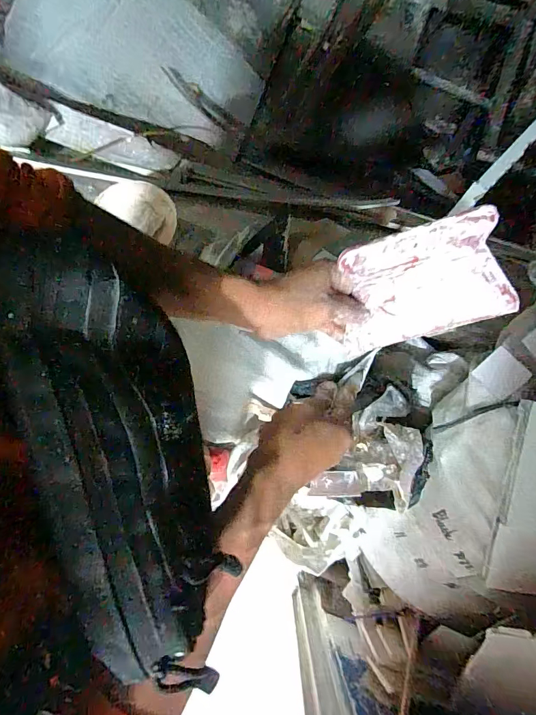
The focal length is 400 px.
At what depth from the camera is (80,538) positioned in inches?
7.32

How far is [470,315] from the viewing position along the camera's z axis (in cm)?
40.2

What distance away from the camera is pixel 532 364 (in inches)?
24.92

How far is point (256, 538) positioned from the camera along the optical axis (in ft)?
0.976

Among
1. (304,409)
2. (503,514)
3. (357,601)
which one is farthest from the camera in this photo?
(357,601)

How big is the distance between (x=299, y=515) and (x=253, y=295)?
61.0 cm

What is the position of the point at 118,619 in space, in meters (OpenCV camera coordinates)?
(-0.070, 0.122, 0.186)

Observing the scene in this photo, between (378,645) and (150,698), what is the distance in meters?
0.657

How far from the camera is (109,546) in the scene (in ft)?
0.621

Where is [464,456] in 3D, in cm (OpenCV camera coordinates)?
(31.2, 15.8, 63.3)

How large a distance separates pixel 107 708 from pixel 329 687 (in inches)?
25.35

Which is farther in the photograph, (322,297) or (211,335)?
(211,335)

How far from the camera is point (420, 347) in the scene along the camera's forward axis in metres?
0.892

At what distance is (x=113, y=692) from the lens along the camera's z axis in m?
0.237

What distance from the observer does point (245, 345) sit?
30.90 inches

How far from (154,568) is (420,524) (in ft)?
1.967

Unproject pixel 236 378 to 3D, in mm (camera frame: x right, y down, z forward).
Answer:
(-67, 44, 841)

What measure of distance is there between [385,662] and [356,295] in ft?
2.265

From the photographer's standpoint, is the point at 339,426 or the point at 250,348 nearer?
the point at 339,426

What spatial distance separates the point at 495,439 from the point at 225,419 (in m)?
0.528

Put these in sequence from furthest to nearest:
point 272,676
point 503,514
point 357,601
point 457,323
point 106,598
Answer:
point 272,676
point 357,601
point 503,514
point 457,323
point 106,598

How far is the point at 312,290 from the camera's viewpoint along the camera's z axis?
356mm

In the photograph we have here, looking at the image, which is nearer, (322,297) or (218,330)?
(322,297)
